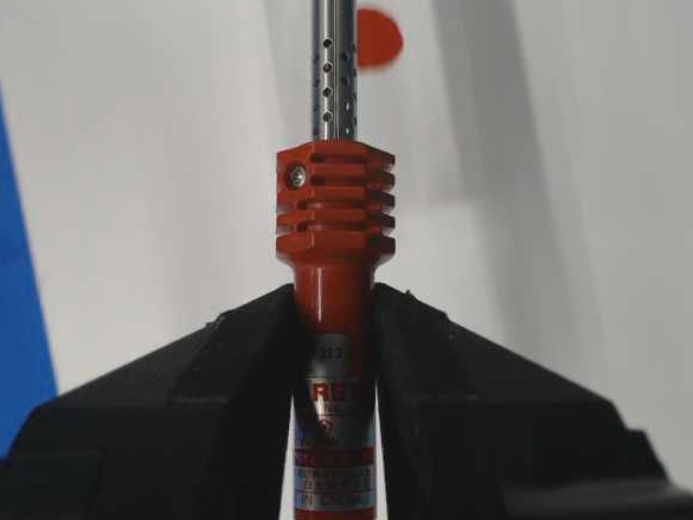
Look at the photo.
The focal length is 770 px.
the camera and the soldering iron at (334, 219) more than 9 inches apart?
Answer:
No
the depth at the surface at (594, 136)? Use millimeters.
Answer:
About 228 millimeters
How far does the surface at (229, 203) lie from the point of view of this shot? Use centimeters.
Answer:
About 23.4 centimeters
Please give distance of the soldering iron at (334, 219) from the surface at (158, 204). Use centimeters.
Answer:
About 10.7 centimeters
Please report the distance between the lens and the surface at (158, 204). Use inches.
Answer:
About 9.3 inches
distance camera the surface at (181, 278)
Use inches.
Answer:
About 9.3 inches
